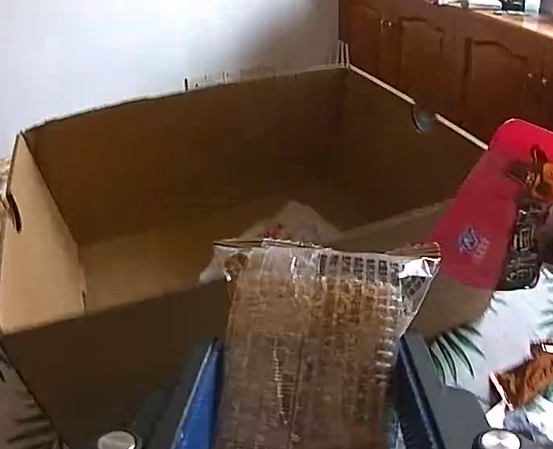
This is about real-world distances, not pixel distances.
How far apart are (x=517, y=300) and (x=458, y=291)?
0.278 ft

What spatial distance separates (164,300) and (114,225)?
246mm

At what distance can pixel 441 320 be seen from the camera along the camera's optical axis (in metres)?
0.317

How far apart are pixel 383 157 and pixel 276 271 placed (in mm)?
320

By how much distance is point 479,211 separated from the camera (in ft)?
0.586

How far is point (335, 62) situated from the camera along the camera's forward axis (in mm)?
2291

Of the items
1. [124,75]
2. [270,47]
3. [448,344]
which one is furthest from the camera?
[270,47]

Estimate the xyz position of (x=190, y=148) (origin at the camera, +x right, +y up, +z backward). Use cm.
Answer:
(-7.5, 6.5, -42.2)

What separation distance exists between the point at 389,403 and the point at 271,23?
2.162 m

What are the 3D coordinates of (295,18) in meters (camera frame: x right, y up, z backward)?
(0.075, 0.927, -2.087)

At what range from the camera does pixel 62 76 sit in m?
1.782

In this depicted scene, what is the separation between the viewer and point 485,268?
168 millimetres

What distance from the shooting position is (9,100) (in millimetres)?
1721

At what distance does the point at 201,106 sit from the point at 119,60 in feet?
5.457

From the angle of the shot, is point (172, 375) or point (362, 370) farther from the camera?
point (172, 375)

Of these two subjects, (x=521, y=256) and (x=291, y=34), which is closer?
(x=521, y=256)

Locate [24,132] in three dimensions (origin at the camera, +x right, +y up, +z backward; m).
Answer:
(-0.203, 0.072, -0.355)

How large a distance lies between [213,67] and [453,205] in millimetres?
2018

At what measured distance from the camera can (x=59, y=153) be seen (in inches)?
14.78

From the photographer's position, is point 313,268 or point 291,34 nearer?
point 313,268

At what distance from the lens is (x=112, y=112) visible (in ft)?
1.243

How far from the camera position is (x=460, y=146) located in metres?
0.323

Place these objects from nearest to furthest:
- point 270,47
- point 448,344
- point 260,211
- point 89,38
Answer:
point 448,344 < point 260,211 < point 89,38 < point 270,47
